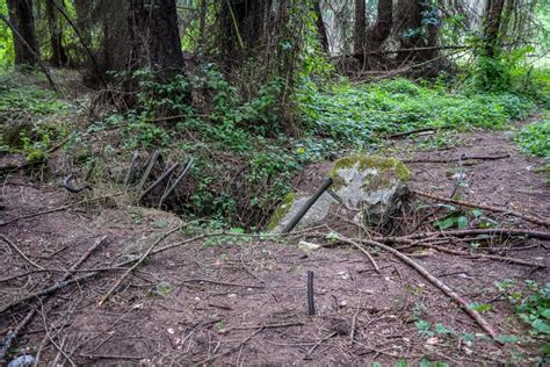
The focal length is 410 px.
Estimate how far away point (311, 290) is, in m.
2.530
